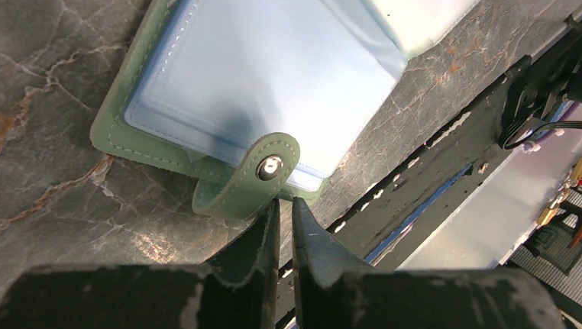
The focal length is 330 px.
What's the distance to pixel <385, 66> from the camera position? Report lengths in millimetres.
144 mm
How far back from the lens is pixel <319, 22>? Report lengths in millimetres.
111 mm
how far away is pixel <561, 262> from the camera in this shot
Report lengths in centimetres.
316.2 cm
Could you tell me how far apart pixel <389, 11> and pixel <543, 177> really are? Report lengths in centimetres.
51.1 cm
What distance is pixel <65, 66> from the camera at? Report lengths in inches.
3.1 in
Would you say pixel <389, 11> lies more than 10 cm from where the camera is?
Yep
